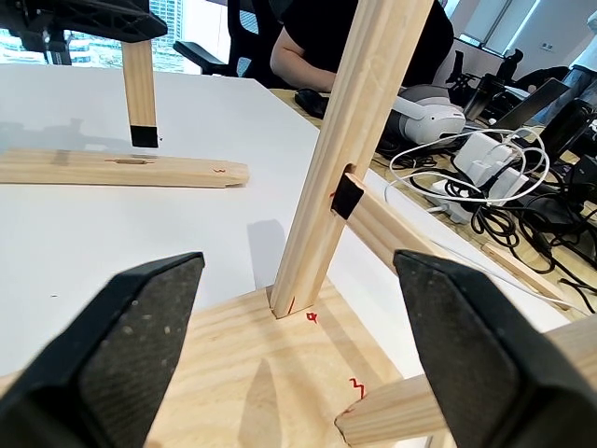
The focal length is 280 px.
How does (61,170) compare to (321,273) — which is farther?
(61,170)

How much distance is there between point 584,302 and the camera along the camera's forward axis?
0.415 m

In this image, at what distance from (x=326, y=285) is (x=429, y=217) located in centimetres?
27.3

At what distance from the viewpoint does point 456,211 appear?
47.3 cm

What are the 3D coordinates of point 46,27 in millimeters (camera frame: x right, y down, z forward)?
(-183, -154, 199)

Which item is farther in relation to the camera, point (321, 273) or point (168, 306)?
point (321, 273)

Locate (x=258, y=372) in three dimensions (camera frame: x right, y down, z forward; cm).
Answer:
(-2.6, 8.6, 18.4)

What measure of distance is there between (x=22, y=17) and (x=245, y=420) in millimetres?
314

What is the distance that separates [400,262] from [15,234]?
30.2 cm

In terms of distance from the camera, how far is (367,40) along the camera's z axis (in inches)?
5.46

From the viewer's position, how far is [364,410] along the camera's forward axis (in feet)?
0.532

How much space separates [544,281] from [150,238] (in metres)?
0.525

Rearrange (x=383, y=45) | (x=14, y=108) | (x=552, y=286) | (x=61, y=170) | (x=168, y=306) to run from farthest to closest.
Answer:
(x=552, y=286) > (x=14, y=108) > (x=61, y=170) > (x=383, y=45) > (x=168, y=306)

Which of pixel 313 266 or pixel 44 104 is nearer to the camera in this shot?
pixel 313 266

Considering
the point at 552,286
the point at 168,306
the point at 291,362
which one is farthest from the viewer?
the point at 552,286

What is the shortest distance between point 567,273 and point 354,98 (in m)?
0.530

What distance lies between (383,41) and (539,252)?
53.3 cm

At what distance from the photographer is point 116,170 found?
293 mm

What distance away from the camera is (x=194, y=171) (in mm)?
330

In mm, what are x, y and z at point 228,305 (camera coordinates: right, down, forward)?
(-53, 49, 212)

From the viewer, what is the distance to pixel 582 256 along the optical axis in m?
0.536

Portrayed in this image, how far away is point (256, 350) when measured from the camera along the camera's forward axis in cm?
19.4

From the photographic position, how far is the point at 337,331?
8.70 inches
